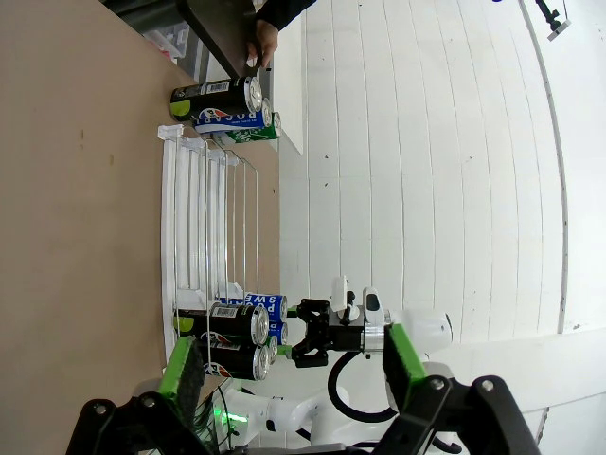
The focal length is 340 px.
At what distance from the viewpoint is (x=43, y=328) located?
0.257m

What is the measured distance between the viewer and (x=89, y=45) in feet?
0.969

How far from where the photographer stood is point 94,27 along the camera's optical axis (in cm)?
29.5

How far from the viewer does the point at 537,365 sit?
5.854 feet

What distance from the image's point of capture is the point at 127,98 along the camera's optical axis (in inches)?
14.96

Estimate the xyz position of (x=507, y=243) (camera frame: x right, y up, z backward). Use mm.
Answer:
(1336, -78, -1955)

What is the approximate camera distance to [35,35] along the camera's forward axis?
0.217 meters

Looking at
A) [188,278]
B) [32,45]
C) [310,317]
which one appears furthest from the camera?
[310,317]

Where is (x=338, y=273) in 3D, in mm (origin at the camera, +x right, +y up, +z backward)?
(235, -266, -2143)

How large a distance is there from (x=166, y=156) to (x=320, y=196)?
5.686ft

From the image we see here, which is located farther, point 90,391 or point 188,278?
point 188,278

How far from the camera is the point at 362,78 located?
84.01 inches

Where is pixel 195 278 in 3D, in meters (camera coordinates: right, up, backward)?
(-0.180, -0.080, -0.566)

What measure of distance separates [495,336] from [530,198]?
94.5 centimetres

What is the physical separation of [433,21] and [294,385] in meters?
2.700

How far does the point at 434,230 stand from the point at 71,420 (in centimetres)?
209.1

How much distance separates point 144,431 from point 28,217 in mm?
267

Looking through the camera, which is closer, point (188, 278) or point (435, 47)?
point (188, 278)

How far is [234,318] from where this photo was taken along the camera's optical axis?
1.491 ft

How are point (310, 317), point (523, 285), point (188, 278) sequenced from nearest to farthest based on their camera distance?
point (188, 278), point (310, 317), point (523, 285)

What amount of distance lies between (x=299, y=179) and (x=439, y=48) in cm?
136.4

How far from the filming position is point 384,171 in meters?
2.114

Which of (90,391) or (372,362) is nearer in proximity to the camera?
(90,391)
